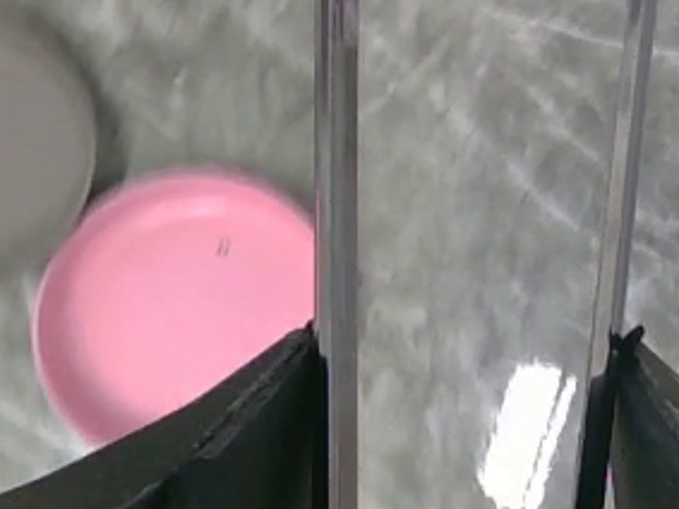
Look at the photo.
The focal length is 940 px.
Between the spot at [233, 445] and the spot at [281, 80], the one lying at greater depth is the spot at [281, 80].
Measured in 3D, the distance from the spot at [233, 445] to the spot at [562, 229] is thirty centimetres.
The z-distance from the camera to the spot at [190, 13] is thirty-nine centimetres.
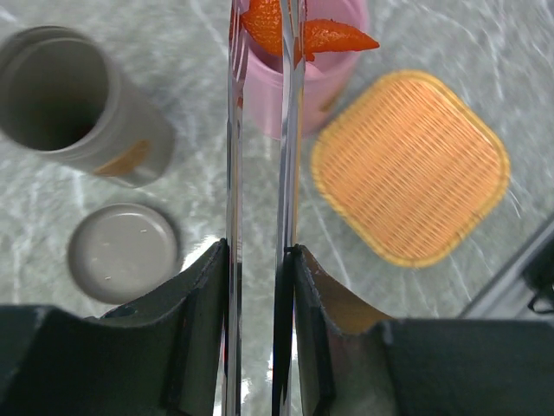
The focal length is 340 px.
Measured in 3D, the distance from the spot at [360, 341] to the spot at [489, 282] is forty-four centimetres.
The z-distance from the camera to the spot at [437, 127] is forty-one centimetres.
